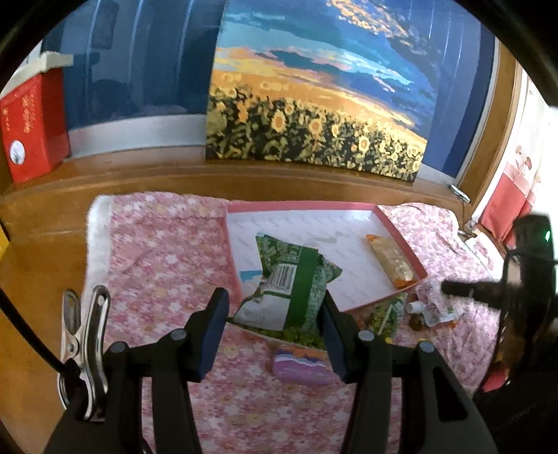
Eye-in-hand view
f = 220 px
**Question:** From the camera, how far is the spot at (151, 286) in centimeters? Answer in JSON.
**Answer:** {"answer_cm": 20.2}

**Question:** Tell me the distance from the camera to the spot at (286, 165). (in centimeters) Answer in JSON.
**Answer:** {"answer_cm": 32.1}

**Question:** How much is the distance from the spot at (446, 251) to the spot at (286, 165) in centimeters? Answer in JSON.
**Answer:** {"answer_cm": 41.9}

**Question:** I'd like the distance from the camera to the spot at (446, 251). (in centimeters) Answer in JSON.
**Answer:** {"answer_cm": 37.6}

